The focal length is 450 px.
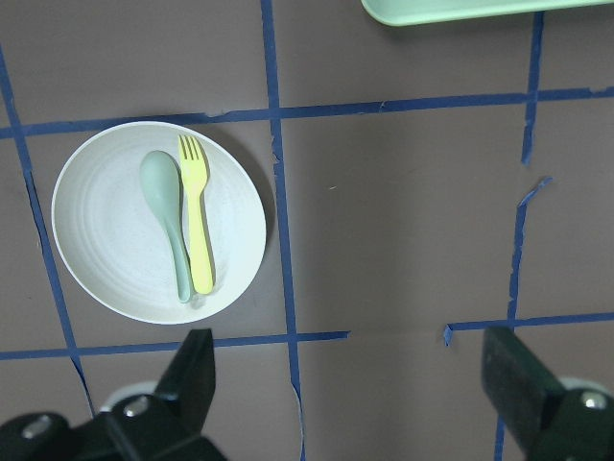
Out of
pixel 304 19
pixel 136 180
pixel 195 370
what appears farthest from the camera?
pixel 136 180

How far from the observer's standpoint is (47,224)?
0.445 metres

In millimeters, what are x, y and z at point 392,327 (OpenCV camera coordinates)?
(85, 107, 486)

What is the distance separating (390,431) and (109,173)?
1.378ft

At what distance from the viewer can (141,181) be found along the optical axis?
0.423 metres

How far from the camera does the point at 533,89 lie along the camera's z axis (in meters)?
0.415

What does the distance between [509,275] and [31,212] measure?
1.604 ft

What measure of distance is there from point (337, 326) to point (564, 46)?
346 mm

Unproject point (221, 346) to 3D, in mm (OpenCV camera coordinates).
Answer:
(-102, 128, 490)

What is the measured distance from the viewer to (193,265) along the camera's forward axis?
1.467ft

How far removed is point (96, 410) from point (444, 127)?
0.486 metres

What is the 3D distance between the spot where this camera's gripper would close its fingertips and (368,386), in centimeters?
37.9

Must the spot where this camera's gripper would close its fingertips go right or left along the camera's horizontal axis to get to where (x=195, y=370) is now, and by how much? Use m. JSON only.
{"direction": "left", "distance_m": 0.044}

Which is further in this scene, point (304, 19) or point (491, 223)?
point (491, 223)

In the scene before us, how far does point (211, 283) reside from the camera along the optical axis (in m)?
0.454

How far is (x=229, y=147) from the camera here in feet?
1.397

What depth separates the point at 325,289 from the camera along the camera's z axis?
18.56 inches

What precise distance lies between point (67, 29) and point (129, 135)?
101 mm

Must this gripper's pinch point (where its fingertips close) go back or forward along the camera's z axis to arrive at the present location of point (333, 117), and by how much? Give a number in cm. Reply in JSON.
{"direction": "forward", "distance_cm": 25.9}

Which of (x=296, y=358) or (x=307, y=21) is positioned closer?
(x=307, y=21)

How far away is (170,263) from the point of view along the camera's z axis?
0.458 metres

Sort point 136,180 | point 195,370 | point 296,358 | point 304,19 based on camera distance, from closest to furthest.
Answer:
point 195,370 → point 304,19 → point 136,180 → point 296,358

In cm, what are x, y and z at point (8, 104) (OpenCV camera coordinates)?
(-28.0, -11.4, 40.7)

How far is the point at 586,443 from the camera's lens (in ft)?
0.274

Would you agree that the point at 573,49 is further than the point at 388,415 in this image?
No

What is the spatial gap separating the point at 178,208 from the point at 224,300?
10.1 centimetres

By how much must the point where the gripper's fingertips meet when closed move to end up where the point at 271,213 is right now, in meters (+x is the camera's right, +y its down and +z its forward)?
(-0.054, -0.054, 0.288)
